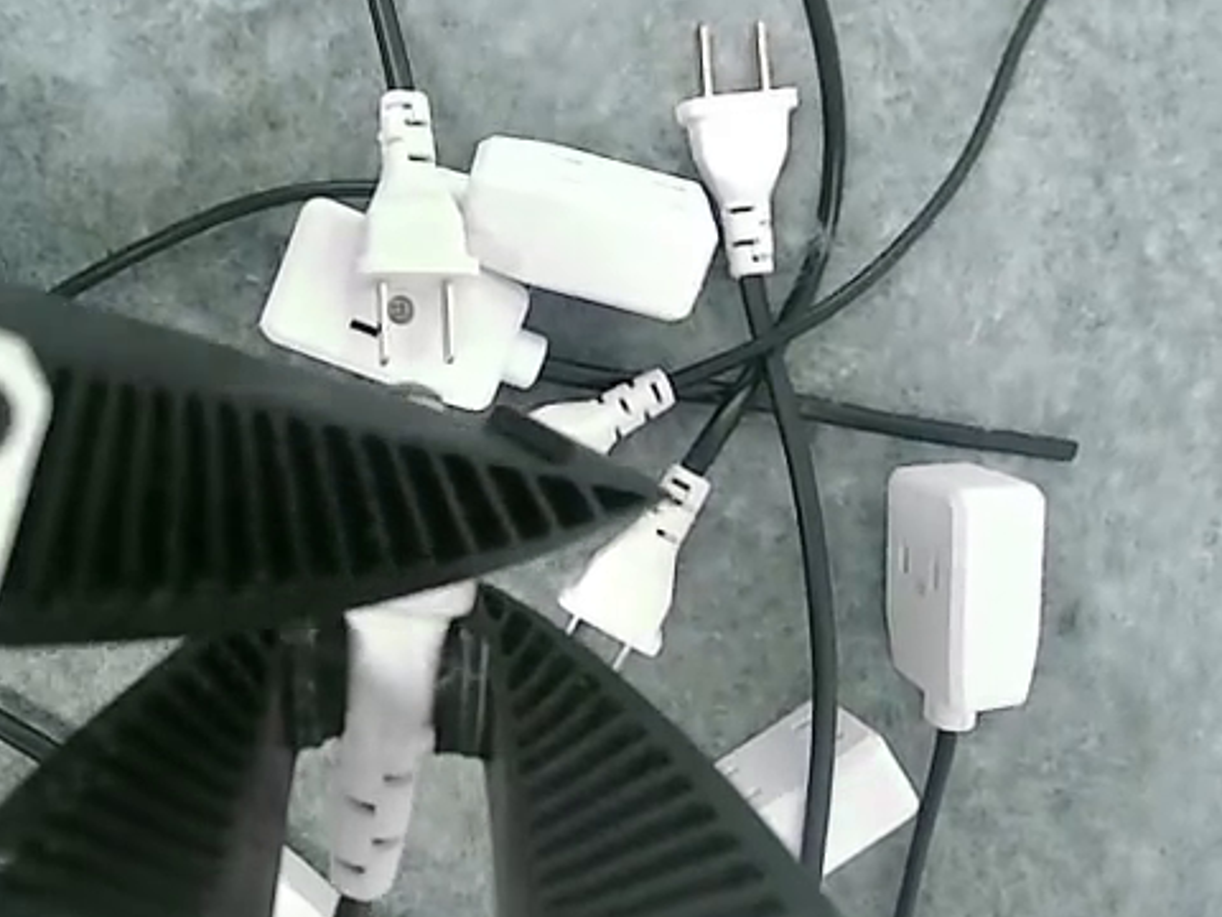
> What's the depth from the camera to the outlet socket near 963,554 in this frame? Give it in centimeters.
The outlet socket near 963,554 sits about 23.5 centimeters away.
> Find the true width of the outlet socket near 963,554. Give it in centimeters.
Around 3.2 centimeters across.
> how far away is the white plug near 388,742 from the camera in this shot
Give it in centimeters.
The white plug near 388,742 sits about 12.8 centimeters away.
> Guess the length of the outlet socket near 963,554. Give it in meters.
Around 0.058 meters long.
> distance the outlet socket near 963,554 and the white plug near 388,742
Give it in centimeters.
That's roughly 15.3 centimeters.
